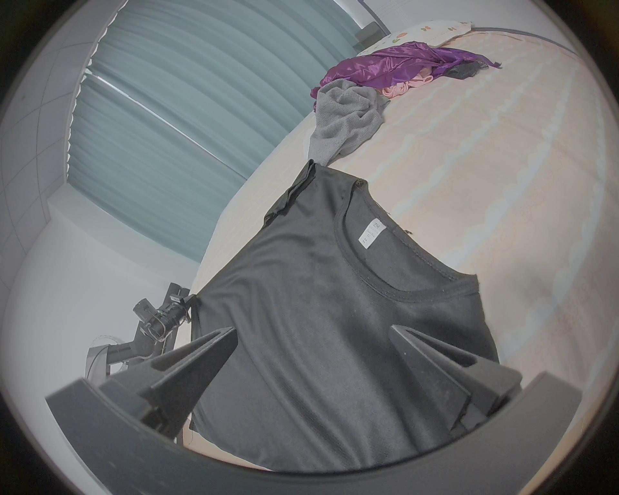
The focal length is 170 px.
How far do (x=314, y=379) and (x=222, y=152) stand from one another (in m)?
1.784

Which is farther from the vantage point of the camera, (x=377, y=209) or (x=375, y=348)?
(x=377, y=209)

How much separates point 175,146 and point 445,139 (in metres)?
1.984

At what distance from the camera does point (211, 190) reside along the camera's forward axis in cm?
163.5

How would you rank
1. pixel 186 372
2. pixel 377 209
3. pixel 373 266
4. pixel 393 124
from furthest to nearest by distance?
pixel 393 124
pixel 377 209
pixel 373 266
pixel 186 372

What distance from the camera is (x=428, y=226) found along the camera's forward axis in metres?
0.135

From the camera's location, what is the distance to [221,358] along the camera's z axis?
0.072 m

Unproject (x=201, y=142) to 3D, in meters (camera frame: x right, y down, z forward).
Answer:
(-0.991, -0.969, 1.220)

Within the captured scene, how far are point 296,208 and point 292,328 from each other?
21.7cm

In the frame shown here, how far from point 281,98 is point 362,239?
155.5cm

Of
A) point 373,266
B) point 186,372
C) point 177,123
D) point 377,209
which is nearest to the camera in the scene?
point 186,372

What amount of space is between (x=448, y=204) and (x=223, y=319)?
43.6cm

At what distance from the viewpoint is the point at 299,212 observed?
30.4 centimetres

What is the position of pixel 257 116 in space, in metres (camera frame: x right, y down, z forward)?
(-0.445, -1.118, 1.168)

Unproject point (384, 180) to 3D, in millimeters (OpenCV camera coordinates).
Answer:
(99, -88, 199)

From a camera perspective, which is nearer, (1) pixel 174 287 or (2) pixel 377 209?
(2) pixel 377 209

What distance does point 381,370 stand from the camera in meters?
0.104

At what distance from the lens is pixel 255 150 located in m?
1.391

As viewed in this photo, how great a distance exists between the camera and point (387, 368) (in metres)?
0.102

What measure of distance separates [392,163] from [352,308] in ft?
0.643

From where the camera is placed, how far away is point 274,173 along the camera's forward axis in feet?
2.082

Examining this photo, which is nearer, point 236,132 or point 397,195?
point 397,195

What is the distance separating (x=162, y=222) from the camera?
1758mm
